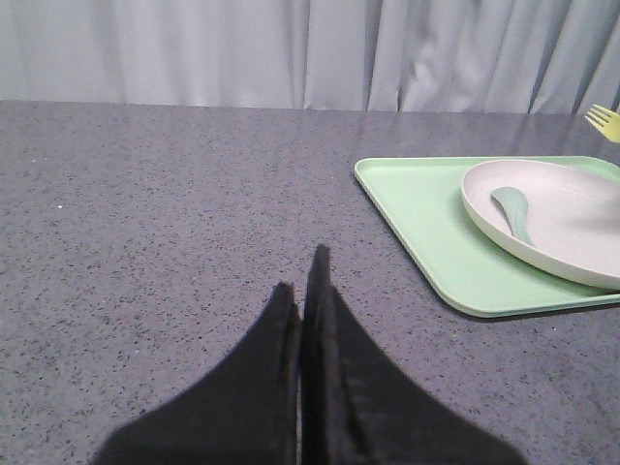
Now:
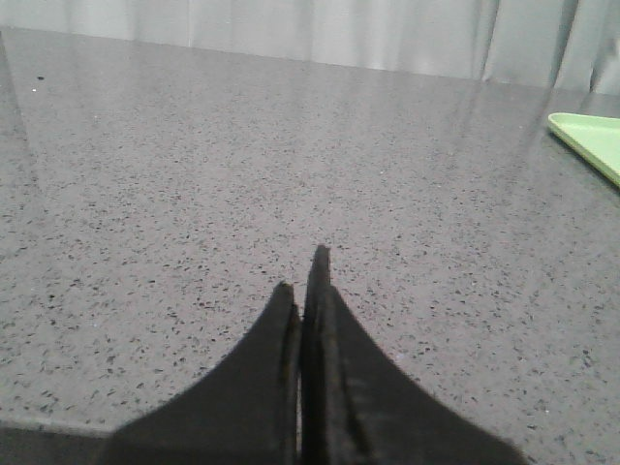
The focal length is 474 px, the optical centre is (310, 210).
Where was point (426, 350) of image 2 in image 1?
out of view
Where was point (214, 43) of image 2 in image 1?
[8, 93]
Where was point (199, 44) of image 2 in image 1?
out of view
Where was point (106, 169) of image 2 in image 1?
out of view
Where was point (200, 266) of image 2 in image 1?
out of view
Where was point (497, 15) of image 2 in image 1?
[308, 49]
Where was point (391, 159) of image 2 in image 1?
[206, 253]
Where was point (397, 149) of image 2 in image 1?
[213, 237]
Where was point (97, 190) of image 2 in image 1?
out of view
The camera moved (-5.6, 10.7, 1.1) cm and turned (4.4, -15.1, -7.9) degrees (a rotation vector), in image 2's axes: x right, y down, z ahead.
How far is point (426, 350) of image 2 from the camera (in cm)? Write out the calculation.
Same point in image 1: out of view, so can't triangulate
Estimated depth ≈ 20.7 cm
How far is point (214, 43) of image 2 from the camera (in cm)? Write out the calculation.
Same point in image 1: (8, 93)
Lens distortion: small
With the camera's turn undone = (8, 93) rotated by (-4.4, 15.1, 7.9) degrees = (178, 115)
Parallax in y = 115 - 43 = 72 px
Pixels from centre = 115 - 210 = -95 px
Depth = (focal length × move down - pixels from centre × move ahead) / parallax = (474 × 10.7 - (-95) × 1.1) / 72 = (5071.8 - (-104.5)) / 72 = 5176.3 / 72 = 71.9 cm
